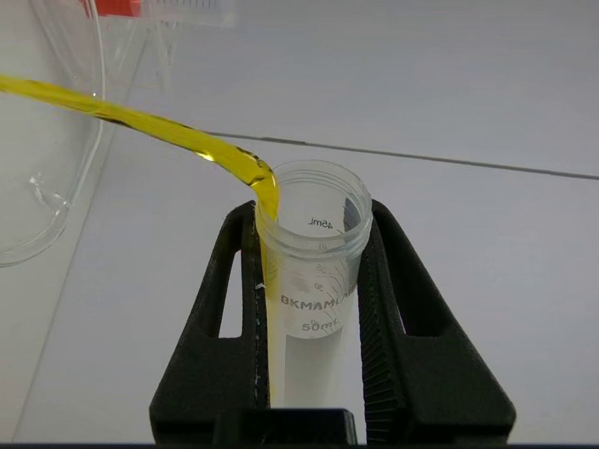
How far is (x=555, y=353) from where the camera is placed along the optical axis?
1.142 feet

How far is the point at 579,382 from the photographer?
34.0cm

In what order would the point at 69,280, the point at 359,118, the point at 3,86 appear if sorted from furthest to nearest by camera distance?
the point at 359,118 → the point at 69,280 → the point at 3,86

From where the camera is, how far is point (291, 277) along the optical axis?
14.2cm

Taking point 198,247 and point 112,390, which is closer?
point 112,390

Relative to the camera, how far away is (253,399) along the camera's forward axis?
3.63 inches

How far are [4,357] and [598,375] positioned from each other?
446 millimetres

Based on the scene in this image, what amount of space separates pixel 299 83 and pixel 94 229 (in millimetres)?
261

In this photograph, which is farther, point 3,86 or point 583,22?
point 583,22

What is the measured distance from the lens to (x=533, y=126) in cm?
45.2

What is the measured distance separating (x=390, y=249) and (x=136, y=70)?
40.4 cm

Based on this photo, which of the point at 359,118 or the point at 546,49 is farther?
the point at 546,49

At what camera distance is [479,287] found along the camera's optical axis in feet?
1.20

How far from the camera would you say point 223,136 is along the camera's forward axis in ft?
1.34

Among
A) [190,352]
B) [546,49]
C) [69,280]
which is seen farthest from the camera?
[546,49]

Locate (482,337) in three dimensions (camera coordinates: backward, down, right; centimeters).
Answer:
(-34.7, 9.5, 15.2)

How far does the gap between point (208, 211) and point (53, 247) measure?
0.423 ft

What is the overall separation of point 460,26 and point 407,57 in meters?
0.09

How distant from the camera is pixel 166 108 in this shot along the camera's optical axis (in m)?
0.42

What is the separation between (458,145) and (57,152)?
373 millimetres

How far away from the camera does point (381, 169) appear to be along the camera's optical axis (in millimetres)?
410

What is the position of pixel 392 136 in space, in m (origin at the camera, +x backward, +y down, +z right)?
(-0.429, -0.091, 0.096)

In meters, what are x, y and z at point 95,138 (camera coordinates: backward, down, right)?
(-0.354, -0.078, -0.184)
